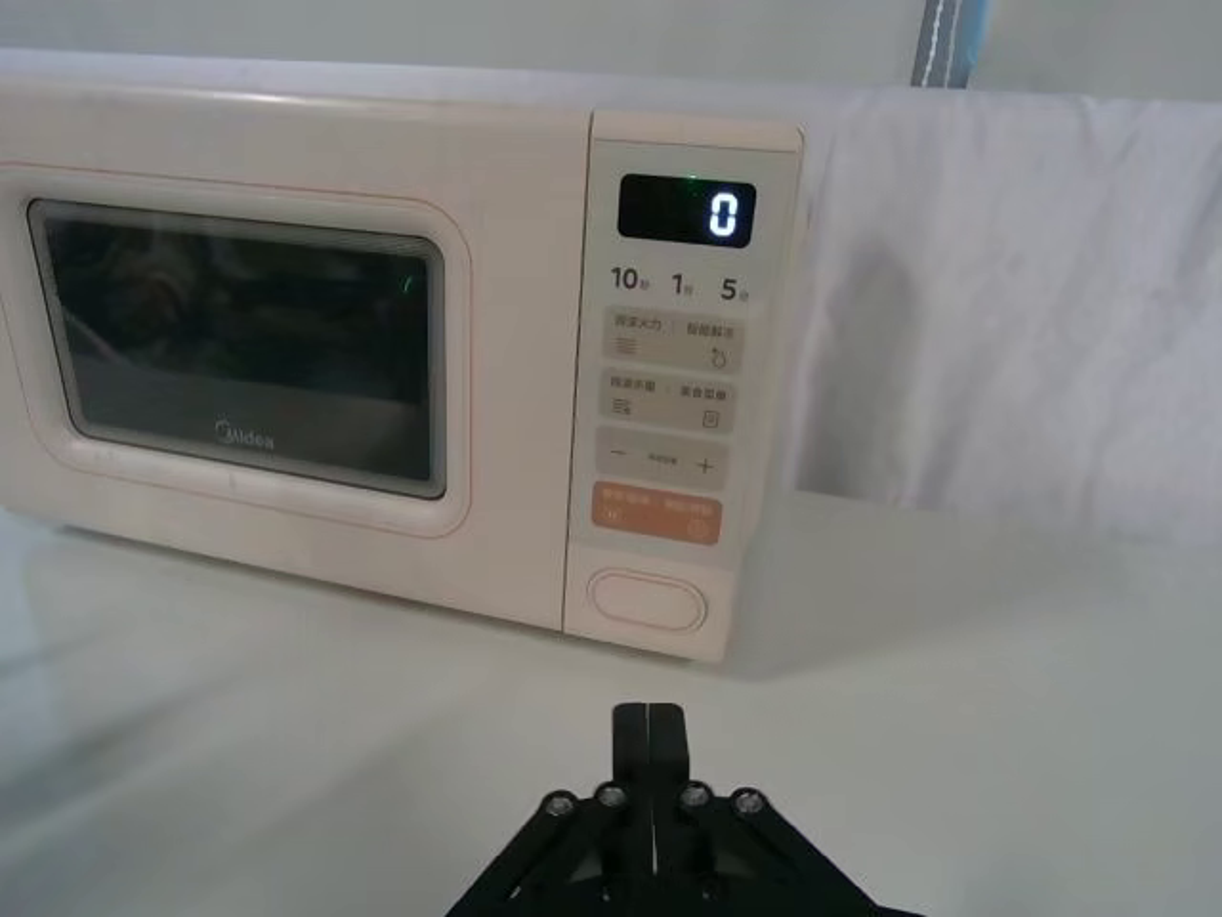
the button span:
5.6 cm
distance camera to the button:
35.6 cm
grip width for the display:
2.3 cm
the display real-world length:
5.1 cm
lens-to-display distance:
29.0 cm
